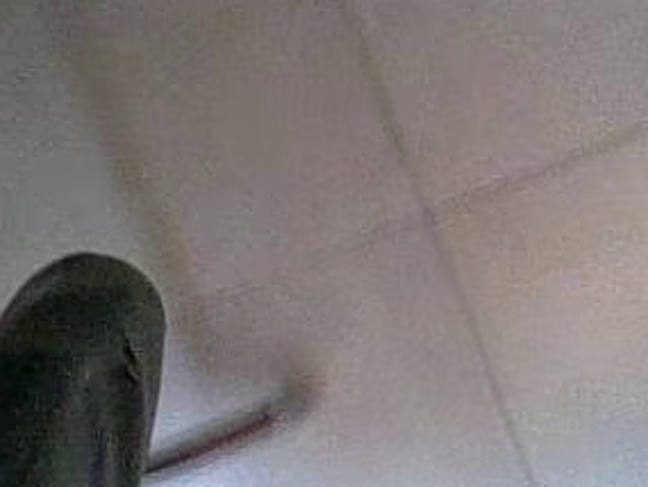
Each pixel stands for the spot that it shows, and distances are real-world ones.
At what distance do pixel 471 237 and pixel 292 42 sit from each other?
0.196 meters

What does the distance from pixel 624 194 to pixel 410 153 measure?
0.502ft

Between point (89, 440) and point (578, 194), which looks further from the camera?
point (578, 194)

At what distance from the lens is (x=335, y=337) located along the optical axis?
0.698m

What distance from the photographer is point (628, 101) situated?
62.3 centimetres

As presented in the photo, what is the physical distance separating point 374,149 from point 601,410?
24.9cm

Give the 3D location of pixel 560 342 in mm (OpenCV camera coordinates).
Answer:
(169, 70, 651)

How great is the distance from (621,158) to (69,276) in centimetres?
58.3

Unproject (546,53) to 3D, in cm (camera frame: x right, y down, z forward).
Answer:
(15.5, -13.1, 63.7)

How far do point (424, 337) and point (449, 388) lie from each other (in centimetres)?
4.1

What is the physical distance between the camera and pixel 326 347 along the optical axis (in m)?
0.701

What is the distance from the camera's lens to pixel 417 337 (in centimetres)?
68.0

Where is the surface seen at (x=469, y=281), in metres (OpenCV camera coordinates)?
(0.106, 0.027, 0.666)

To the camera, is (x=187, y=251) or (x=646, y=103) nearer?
(x=646, y=103)

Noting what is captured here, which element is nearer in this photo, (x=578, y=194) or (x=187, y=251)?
(x=578, y=194)

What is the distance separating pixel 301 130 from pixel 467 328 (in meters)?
0.191

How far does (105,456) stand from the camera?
8.4 centimetres

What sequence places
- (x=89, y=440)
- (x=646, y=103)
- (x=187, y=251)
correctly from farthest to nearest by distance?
(x=187, y=251) > (x=646, y=103) > (x=89, y=440)

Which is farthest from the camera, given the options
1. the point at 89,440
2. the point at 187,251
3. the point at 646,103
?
the point at 187,251

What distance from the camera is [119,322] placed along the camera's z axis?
3.36 inches

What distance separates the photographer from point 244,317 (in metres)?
0.717

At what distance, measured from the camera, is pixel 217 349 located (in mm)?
725

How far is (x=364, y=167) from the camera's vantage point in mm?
682
